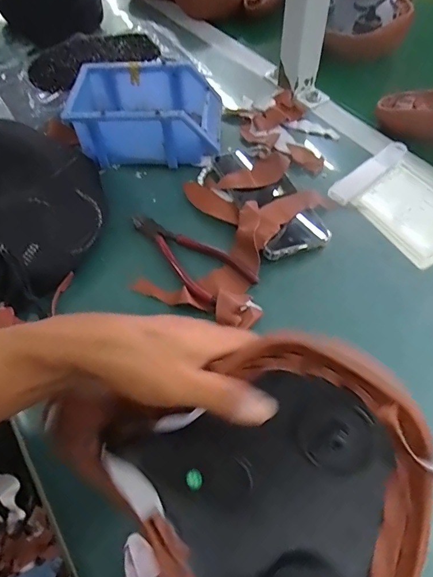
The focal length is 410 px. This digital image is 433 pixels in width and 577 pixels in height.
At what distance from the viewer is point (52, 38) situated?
2.574 feet

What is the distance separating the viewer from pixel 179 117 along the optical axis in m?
0.468

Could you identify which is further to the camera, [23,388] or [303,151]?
[303,151]

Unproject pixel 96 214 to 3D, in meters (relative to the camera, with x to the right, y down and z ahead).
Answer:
(-0.130, -0.080, 0.439)

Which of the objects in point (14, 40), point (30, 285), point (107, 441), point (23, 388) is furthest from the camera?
point (14, 40)

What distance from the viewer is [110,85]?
56.6 cm

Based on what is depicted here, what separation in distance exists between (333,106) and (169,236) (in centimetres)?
33.6

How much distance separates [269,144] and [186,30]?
0.423 m

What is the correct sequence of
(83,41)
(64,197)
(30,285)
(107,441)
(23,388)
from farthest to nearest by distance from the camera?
1. (83,41)
2. (64,197)
3. (30,285)
4. (107,441)
5. (23,388)

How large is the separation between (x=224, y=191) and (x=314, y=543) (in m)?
0.357

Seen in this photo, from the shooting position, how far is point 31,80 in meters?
0.638

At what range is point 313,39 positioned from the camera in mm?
550

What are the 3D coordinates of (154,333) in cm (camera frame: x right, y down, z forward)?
(-3.6, 2.6, 23.6)

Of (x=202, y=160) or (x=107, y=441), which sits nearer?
(x=107, y=441)

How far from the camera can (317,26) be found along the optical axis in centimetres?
54.0

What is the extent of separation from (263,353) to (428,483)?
10.9 centimetres

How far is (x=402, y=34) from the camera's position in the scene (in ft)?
2.081

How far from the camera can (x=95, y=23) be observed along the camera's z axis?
2.594 feet

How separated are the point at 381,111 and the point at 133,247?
383 millimetres

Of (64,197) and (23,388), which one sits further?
(64,197)

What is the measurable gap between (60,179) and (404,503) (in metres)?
0.426

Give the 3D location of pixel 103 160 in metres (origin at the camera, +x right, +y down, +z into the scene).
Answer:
(-0.144, -0.163, 0.516)

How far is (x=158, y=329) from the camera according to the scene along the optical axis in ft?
0.789
